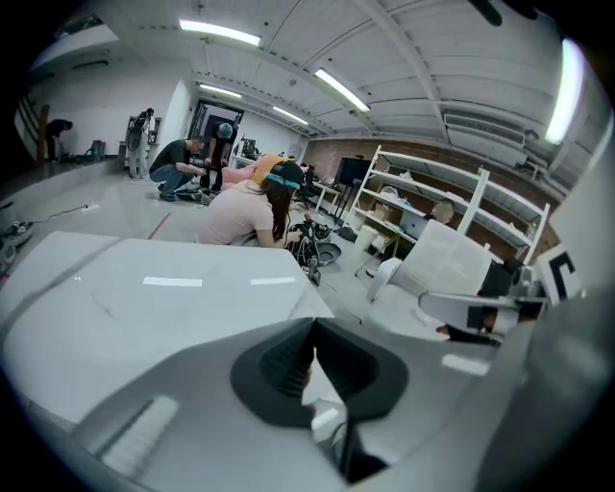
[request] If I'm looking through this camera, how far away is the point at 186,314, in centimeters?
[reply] Around 22.4 centimeters.
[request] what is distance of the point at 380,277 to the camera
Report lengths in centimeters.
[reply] Around 56.1 centimeters.
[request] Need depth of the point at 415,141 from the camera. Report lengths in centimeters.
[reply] Around 234.5 centimeters.
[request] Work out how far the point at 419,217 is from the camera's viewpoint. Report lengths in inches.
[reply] Around 42.8 inches.
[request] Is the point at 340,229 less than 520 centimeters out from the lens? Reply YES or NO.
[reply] YES.
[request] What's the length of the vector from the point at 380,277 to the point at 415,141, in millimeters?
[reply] Around 3581 millimeters.
